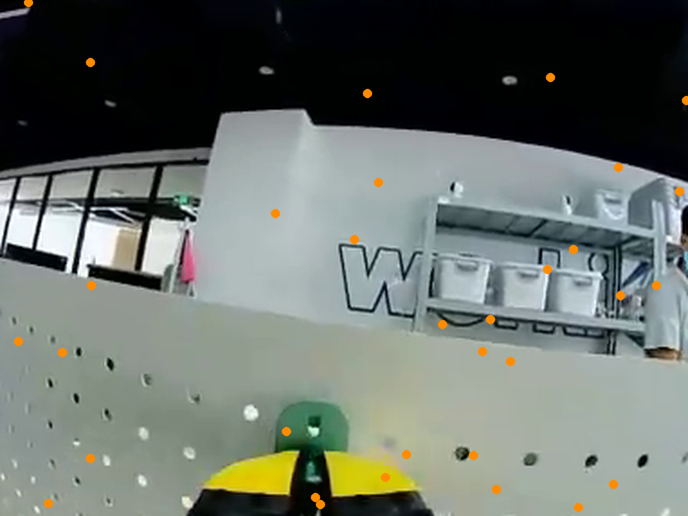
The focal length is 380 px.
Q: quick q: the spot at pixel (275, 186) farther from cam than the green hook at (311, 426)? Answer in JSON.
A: {"answer": true}
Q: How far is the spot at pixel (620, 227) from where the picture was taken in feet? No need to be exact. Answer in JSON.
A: {"answer_ft": 6}
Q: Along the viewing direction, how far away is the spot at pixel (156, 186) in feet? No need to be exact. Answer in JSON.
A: {"answer_ft": 12}
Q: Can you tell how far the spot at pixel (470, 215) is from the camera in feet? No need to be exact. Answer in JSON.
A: {"answer_ft": 7}
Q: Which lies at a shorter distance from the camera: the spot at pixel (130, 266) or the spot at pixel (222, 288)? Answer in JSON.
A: {"answer": "spot at pixel (222, 288)"}
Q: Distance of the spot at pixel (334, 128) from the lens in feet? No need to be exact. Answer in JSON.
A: {"answer_ft": 10}
